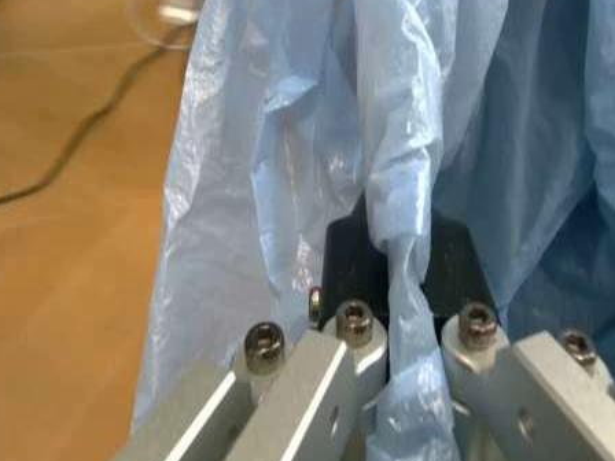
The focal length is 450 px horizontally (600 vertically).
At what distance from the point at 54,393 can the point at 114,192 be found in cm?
27.2

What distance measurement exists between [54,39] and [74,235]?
460mm

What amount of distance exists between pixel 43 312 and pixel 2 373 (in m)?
0.073

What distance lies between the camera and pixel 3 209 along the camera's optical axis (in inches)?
29.16

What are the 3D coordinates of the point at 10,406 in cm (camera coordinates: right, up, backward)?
(-35.5, -15.8, -57.8)

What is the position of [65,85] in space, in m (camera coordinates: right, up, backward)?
(-0.474, 0.214, -0.920)

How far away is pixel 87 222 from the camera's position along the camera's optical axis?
737mm

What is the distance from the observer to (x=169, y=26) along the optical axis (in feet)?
3.495

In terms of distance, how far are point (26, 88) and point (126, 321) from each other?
1.616 ft

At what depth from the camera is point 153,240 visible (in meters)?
0.730

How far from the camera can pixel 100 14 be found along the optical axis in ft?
3.508

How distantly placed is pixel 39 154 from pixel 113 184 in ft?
0.466

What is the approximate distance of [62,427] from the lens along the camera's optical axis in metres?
0.566

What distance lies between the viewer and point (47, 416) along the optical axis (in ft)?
1.878

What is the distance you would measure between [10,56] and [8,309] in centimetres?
50.4

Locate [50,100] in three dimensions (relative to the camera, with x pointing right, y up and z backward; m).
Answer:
(-0.486, 0.186, -0.892)

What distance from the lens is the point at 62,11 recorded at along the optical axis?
1064 mm

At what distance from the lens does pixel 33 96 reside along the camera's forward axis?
0.895 m
